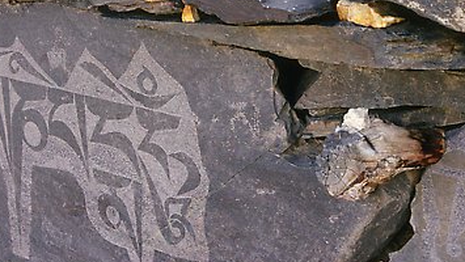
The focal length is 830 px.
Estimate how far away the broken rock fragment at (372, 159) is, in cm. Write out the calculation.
Opposite edges: (318, 154), (443, 154)
True size ≈ 34.3 cm
Apparent size = 443 − 318 = 125 px
Distance from the camera = focal length × true size ÷ apparent size = 830 × 34.3 ÷ 125 = 227.8 cm
